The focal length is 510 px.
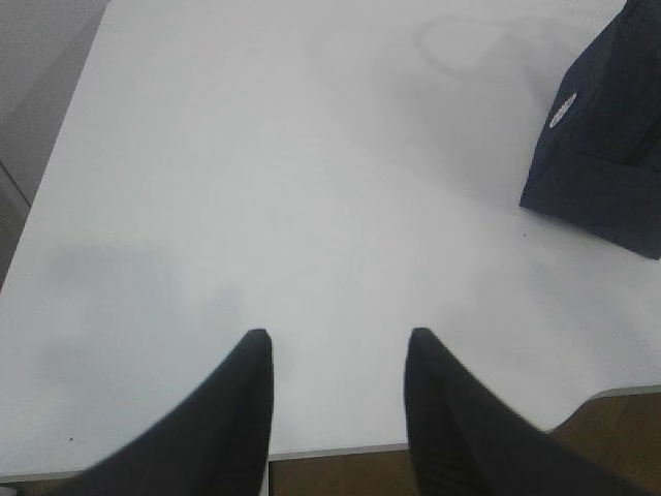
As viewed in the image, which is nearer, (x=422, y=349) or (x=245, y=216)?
(x=422, y=349)

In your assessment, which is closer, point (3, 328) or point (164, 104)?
point (3, 328)

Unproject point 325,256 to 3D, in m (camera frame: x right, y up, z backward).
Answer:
(-0.004, -0.021, -0.425)

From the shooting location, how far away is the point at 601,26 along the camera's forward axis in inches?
26.05

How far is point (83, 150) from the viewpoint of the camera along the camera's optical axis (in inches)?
19.45

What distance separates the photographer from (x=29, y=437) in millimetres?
330

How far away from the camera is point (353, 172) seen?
488 mm

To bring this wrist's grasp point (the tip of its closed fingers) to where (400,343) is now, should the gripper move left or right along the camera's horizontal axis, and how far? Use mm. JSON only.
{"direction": "right", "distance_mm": 49}

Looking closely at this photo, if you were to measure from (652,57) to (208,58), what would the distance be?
44.7 centimetres

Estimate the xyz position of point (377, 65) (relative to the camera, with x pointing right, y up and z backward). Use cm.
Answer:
(5.5, 19.4, -59.4)

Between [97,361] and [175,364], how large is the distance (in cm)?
5.4

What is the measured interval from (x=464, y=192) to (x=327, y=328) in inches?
7.48

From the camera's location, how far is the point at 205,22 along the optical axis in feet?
2.102

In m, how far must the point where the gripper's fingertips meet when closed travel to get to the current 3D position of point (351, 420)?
0.243

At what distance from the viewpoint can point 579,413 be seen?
14.35 inches

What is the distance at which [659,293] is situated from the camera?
41.3 centimetres

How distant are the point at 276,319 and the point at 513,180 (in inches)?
10.40

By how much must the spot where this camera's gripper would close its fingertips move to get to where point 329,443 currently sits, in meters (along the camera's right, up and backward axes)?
(-0.003, -0.103, -0.214)

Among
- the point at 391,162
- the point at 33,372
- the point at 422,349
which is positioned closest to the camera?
the point at 422,349

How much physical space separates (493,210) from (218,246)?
0.247m

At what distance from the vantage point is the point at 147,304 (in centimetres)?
39.2

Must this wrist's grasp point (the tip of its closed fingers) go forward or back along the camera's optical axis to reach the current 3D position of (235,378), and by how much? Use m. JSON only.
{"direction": "back", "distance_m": 0.028}

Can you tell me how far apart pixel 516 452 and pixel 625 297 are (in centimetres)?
40.0

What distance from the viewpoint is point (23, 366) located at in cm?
35.8

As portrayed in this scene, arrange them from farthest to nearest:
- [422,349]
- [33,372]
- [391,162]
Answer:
[391,162] > [33,372] > [422,349]

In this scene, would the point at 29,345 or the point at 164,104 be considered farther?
the point at 164,104

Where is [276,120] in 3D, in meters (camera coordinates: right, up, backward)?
(-0.056, 0.116, -0.530)
